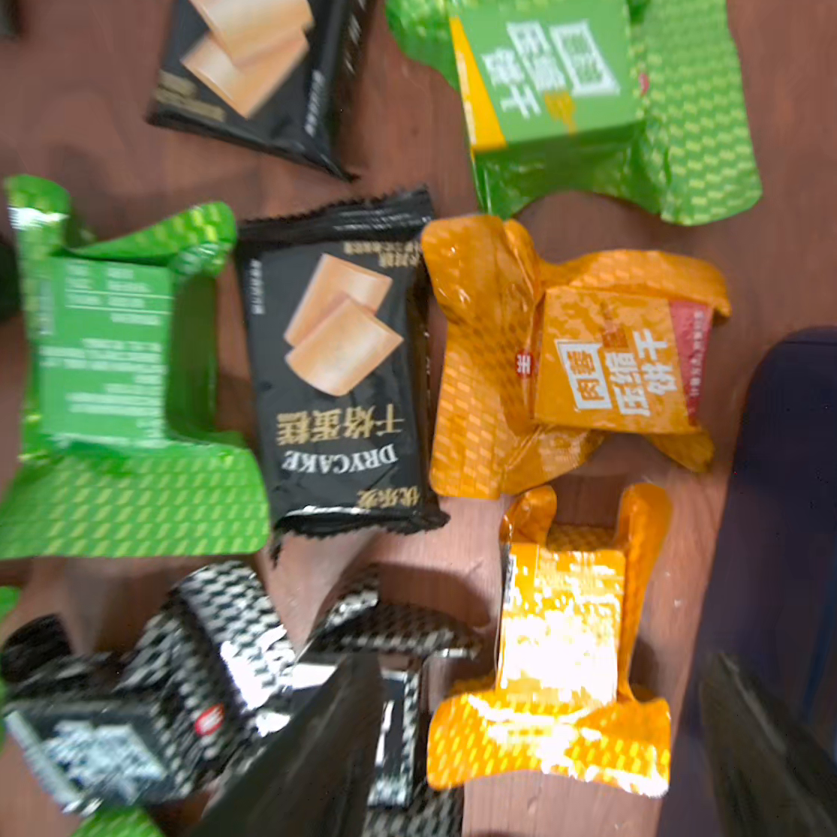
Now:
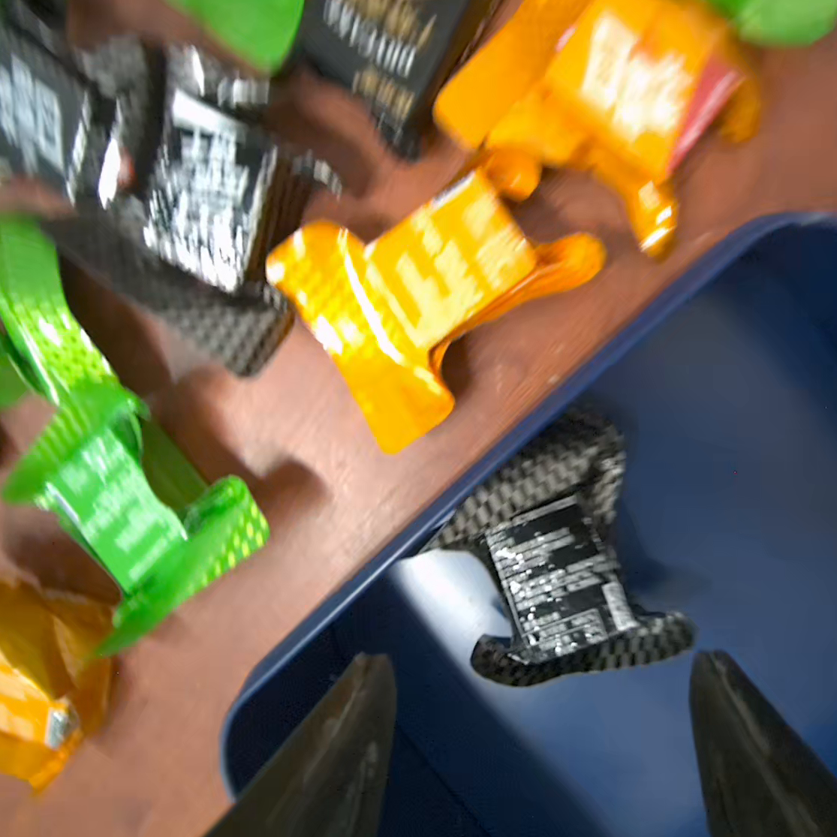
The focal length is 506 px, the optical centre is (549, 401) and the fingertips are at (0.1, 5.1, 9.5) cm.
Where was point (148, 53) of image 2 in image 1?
[180, 618]
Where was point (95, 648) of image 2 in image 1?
out of view
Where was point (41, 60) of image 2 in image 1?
[93, 707]
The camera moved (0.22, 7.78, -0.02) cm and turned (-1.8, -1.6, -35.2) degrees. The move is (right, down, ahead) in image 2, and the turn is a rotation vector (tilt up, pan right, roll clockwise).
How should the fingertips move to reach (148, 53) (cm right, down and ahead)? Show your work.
Match in image 1: (180, 618)
Lens distortion: small, but non-square pixels can throw off triangulation
Estimated depth ~ 14.4 cm
Right of the camera ~ -11.5 cm
Down from the camera ~ -9.3 cm
Offset = (right, down, depth) - fingertips = (-11.5, -9.3, 14.4) - (0.1, 5.1, 9.5) = (-11.6, -14.4, 4.9) cm
If I closed now, would that point be between the fingertips? no
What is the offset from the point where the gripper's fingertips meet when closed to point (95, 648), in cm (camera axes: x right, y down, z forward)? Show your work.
Match in image 1: out of view, so can't triangulate
Estimated depth ~ 16.1 cm
Right of the camera ~ -14.5 cm
Down from the camera ~ 7.4 cm
Offset = (right, down, depth) - fingertips = (-14.5, 7.4, 16.1) - (0.1, 5.1, 9.5) = (-14.6, 2.3, 6.6) cm
If I closed now, would that point be between the fingertips? no
